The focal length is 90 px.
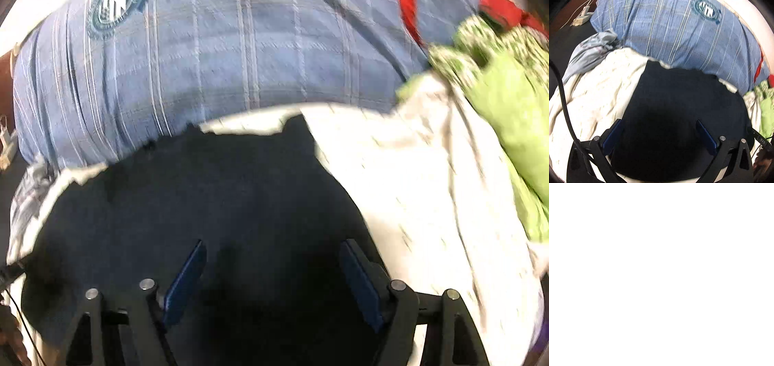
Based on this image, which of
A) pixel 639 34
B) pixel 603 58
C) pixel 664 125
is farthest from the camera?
pixel 639 34

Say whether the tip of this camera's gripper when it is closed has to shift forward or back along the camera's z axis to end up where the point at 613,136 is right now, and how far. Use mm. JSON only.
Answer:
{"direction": "back", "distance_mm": 55}

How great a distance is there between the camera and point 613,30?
0.238 meters

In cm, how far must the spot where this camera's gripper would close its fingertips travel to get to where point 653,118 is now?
1.0

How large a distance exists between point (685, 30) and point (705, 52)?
0.115 m

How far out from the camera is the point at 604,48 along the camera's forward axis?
23.1cm

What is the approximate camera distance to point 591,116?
11.5cm

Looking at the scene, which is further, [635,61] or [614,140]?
[635,61]

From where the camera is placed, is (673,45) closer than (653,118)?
No

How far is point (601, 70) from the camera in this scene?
0.599ft

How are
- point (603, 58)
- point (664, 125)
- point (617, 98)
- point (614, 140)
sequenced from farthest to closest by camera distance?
point (603, 58)
point (617, 98)
point (664, 125)
point (614, 140)

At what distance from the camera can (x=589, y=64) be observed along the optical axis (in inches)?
6.78

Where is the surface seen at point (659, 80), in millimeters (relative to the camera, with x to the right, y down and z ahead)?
(-1, -31, 189)

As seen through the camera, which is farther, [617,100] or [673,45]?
[673,45]

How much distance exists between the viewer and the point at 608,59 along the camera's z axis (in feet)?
0.768

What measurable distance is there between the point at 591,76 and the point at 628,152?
187mm

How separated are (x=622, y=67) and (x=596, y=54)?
107mm

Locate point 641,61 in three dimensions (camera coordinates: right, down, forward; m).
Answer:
(-0.058, -0.109, 0.270)

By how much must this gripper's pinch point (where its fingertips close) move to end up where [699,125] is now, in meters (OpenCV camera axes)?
(0.051, 0.004, -0.035)

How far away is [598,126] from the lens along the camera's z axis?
11.2 centimetres

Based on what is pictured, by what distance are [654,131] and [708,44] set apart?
35.8cm

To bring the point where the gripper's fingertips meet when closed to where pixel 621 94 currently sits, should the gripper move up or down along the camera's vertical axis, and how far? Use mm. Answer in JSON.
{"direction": "up", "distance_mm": 35}

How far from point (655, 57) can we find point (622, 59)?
0.431 ft

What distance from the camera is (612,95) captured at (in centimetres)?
15.6

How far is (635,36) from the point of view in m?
0.267

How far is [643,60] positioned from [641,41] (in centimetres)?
8.3

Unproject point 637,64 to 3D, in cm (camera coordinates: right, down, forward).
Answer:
(-6.8, -9.0, 24.9)
